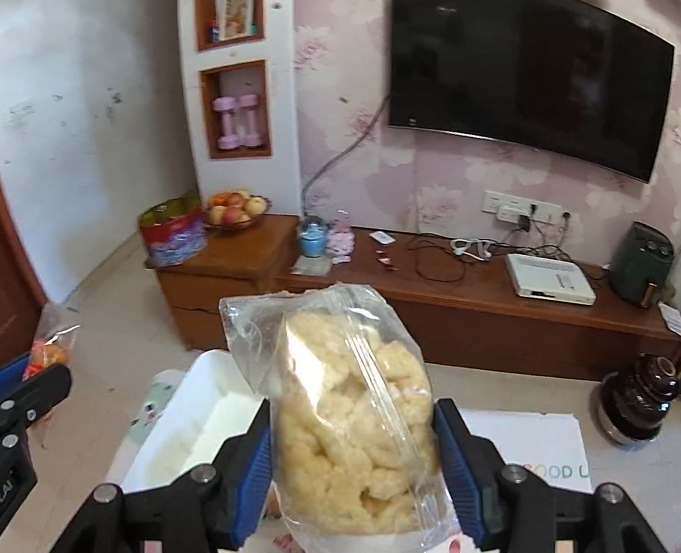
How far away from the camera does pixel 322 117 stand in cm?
124.2

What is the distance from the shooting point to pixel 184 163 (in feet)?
8.756

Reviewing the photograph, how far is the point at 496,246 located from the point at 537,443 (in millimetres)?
1086

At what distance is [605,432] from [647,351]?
0.378m

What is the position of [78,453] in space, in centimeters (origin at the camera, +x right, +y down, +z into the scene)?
(-107.2, 66.2, 96.4)

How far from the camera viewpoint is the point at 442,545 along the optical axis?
28.3cm

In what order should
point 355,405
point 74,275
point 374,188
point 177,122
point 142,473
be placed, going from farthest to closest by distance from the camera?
point 177,122, point 74,275, point 374,188, point 142,473, point 355,405

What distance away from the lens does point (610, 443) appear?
92.5 cm

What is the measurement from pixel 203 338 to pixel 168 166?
1831mm

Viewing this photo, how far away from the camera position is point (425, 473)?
0.292 ft

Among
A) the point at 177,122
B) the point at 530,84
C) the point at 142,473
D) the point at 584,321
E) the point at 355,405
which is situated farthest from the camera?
the point at 177,122

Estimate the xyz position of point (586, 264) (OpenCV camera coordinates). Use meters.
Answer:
(1.080, -0.082, 1.261)

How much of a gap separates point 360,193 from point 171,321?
42.99 inches

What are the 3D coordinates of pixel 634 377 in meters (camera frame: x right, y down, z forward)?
(1.067, 0.332, 0.888)

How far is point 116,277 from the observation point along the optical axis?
194.5 centimetres

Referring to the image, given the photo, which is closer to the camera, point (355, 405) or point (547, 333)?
point (355, 405)

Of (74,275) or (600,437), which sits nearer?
(600,437)

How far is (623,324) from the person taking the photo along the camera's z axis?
0.958 meters

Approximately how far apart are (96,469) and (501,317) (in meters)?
1.600

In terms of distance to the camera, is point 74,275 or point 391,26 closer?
point 391,26

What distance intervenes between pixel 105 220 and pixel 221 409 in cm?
214.8

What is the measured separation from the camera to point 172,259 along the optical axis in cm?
109.2

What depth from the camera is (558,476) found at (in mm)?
330
